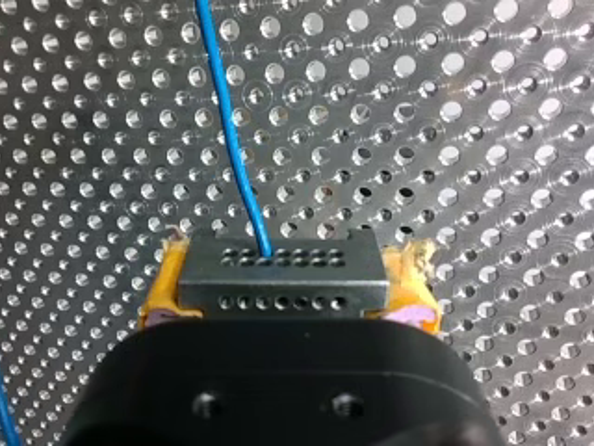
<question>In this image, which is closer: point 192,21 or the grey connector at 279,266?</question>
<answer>the grey connector at 279,266</answer>
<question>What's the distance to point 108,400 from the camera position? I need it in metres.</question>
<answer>0.072 m</answer>
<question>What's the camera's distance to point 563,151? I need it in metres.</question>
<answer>0.245 m</answer>
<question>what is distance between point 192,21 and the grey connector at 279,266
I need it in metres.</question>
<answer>0.185 m</answer>
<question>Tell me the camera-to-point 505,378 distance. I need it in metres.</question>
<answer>0.298 m</answer>
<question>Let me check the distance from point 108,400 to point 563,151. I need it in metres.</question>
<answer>0.229 m</answer>
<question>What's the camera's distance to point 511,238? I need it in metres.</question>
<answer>0.267 m</answer>
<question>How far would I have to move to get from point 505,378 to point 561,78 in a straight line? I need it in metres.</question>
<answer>0.155 m</answer>
